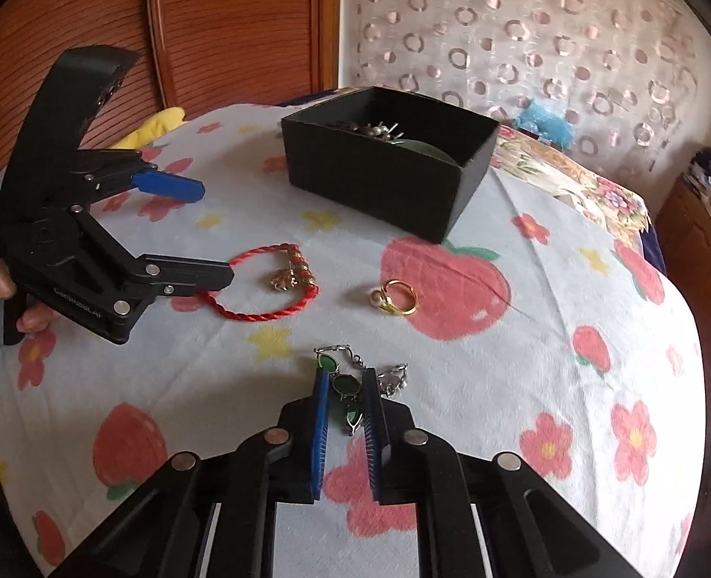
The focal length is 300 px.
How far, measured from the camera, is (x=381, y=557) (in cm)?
8.0

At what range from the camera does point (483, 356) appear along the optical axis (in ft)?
0.450

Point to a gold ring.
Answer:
(394, 300)

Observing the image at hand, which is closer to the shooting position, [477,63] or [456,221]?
[456,221]

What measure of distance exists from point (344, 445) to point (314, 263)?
9.9 cm

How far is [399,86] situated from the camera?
177.9 centimetres

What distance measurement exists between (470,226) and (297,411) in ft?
0.556

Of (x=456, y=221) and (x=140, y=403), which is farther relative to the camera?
(x=456, y=221)

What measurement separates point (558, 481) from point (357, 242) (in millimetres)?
173

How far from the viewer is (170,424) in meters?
0.108

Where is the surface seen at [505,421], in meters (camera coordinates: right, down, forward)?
(0.069, 0.059, 0.116)

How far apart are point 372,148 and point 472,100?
6.503ft

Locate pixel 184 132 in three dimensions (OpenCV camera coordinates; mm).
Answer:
(-224, -211, 317)

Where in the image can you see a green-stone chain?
[345,388]

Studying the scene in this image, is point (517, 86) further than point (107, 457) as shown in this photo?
Yes

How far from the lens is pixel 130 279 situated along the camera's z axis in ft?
0.338

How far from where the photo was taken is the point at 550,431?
0.365 ft

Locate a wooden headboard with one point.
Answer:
(230,37)

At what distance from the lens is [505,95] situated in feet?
4.744

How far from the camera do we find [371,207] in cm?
19.3
